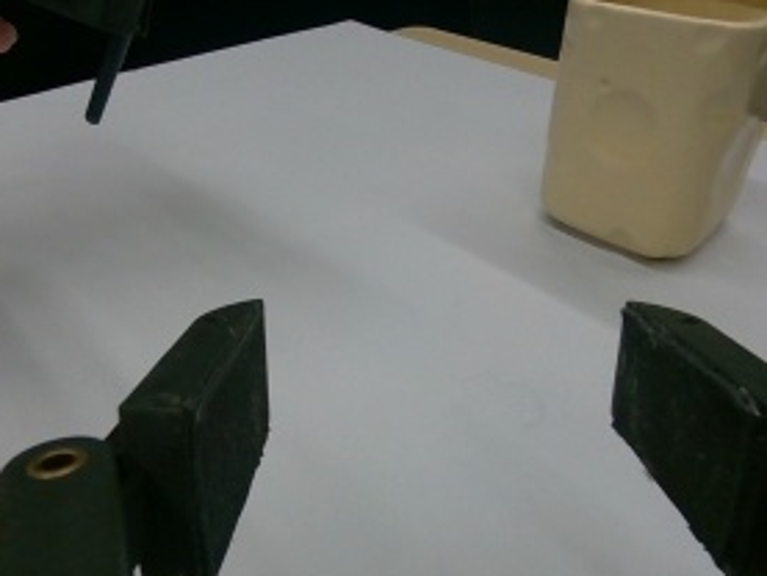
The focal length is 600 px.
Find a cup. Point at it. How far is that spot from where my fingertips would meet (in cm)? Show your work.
Where the fingertips would meet: pixel (436, 338), depth: about 11.2 cm
Cup: pixel (677, 37), depth: about 22.5 cm
Ahead = object depth - fingertip depth = 22.5 - 11.2 = 11.3 cm
Right of the fingertips: about 9.9 cm
Down from the fingertips: about -10.7 cm
Distance = sqrt(ahead^2 + right^2 + down^2) = sqrt(11.3^2 + 9.9^2 + (-10.7)^2) = 18.4 cm
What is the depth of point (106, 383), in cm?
23.3
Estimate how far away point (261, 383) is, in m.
0.097
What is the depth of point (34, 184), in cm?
36.3
